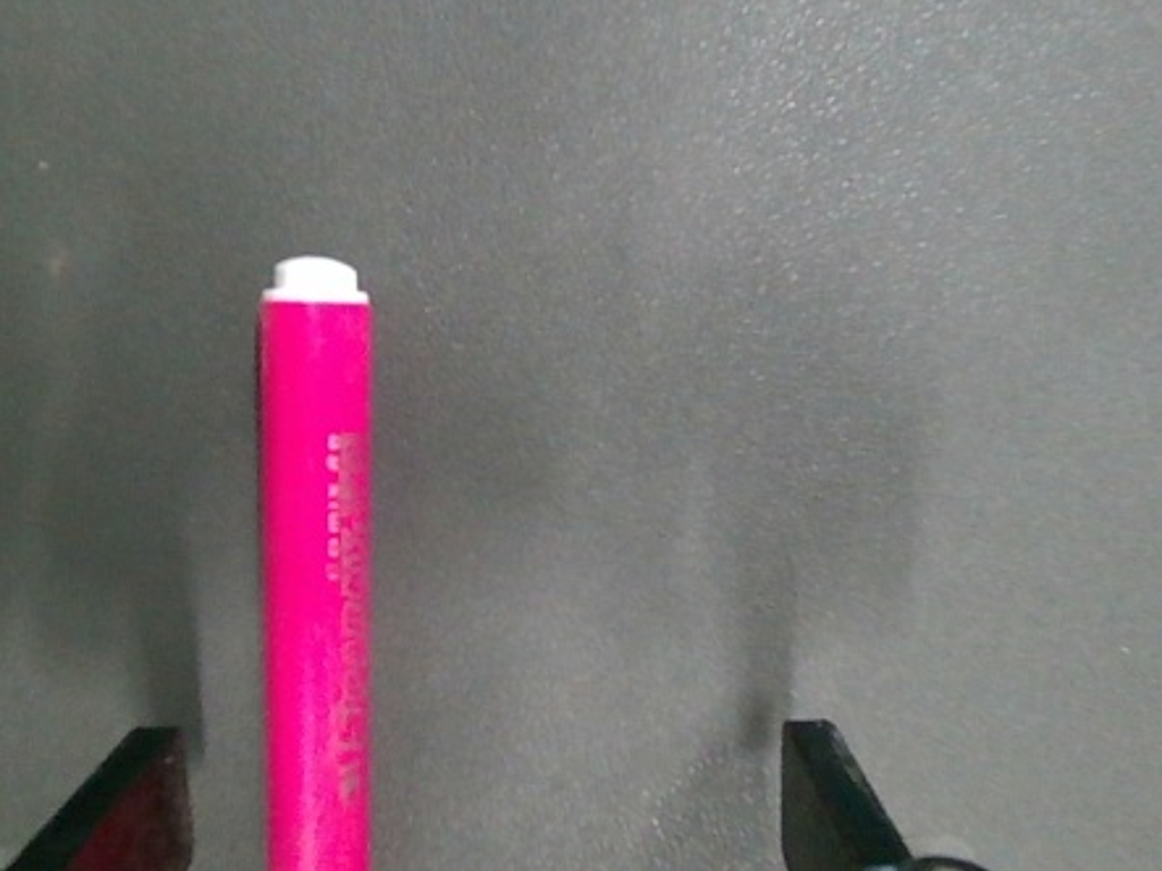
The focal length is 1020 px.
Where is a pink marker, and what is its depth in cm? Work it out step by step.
Location: (316, 316)
Endpoints: (263, 641), (365, 641)
Apparent size = 365 - 263 = 102 px
Real size ≈ 1.4 cm
Distance = focal length * real size / apparent size = 1020 * 1.4 / 102 = 14.0 cm
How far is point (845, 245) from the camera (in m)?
0.155
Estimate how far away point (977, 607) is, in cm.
15.8
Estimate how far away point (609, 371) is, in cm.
15.5
